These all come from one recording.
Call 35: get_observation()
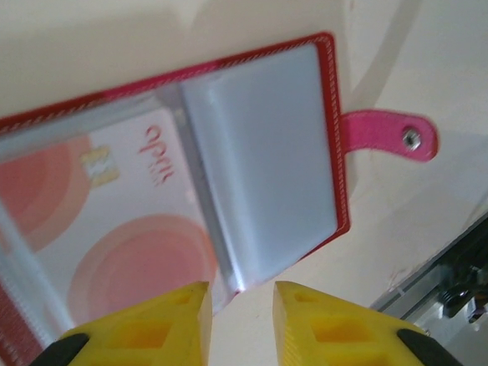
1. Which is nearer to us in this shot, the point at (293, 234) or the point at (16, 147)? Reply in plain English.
Measured from the camera, the closer of the point at (293, 234) and the point at (16, 147) is the point at (16, 147).
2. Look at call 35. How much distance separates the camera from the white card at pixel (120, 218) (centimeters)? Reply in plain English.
The depth of the white card at pixel (120, 218) is 10.7 centimetres.
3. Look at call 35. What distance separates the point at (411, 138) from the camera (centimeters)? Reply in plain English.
In camera coordinates, the point at (411, 138) has a depth of 14.6 centimetres.
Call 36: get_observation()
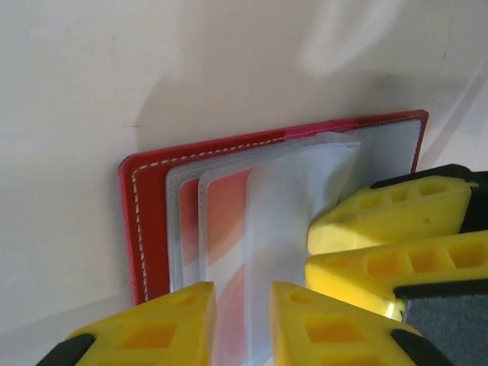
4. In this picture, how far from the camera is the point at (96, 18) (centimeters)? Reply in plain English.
The camera depth at the point at (96, 18) is 7.0 centimetres.
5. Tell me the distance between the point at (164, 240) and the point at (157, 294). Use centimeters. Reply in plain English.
The straight-line distance between the point at (164, 240) and the point at (157, 294) is 1.8 centimetres.
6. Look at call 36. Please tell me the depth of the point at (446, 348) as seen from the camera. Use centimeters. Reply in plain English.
The photo places the point at (446, 348) at a depth of 9.3 centimetres.
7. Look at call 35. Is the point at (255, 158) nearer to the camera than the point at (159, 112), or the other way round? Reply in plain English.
Between the point at (159, 112) and the point at (255, 158), the one more in the foreground is the point at (159, 112).
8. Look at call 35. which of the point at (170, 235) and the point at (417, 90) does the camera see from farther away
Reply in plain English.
Of the point at (170, 235) and the point at (417, 90), the more remote from the camera is the point at (417, 90).
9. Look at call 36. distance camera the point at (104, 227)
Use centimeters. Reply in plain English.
In camera coordinates, the point at (104, 227) has a depth of 8.8 centimetres.
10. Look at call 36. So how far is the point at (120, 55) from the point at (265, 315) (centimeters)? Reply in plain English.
The Euclidean distance from the point at (120, 55) to the point at (265, 315) measures 12.0 centimetres.
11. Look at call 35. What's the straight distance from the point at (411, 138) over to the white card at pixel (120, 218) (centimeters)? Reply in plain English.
A straight line from the point at (411, 138) to the white card at pixel (120, 218) would be 12.5 centimetres long.
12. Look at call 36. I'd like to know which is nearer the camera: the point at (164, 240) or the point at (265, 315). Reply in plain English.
From the camera's viewpoint, the closer of the point at (164, 240) and the point at (265, 315) is the point at (164, 240).
